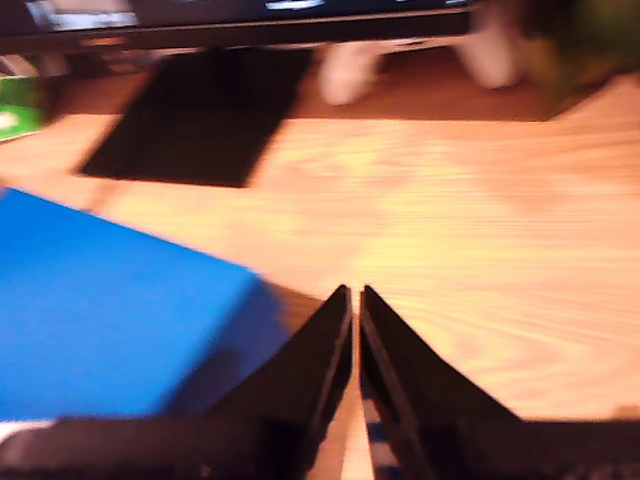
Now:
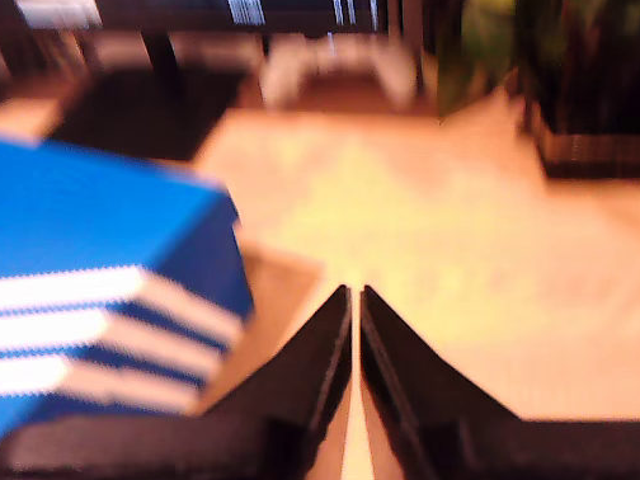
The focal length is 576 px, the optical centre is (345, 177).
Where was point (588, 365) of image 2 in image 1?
out of view
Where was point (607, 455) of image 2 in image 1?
on the gripper
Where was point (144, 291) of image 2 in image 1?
hidden
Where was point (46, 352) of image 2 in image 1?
out of view
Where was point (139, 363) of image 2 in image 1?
out of view
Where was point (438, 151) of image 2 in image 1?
[546, 158]
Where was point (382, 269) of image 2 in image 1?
[479, 334]
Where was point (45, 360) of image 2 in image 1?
out of view
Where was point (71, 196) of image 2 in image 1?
[82, 287]
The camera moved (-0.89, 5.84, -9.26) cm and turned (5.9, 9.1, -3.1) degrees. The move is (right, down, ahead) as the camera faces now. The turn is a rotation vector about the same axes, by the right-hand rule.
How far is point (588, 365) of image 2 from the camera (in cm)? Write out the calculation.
In image 1: out of view, so can't triangulate
Depth ≈ 34.3 cm
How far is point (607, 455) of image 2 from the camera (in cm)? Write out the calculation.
In image 1: it moves with the camera, so can't triangulate
Depth ≈ 5.3 cm
